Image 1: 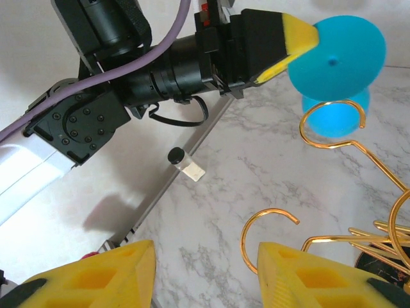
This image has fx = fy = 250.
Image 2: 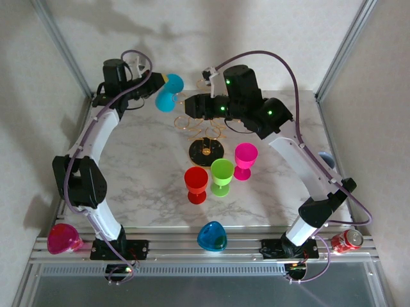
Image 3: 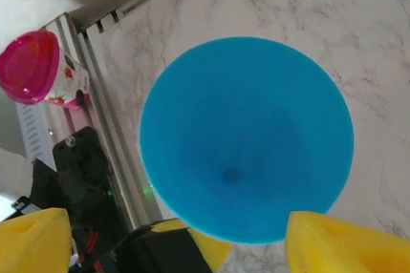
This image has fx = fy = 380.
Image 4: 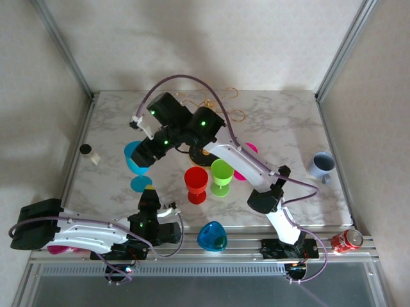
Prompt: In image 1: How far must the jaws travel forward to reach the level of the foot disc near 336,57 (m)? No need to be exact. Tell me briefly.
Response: Close to 0.16 m.

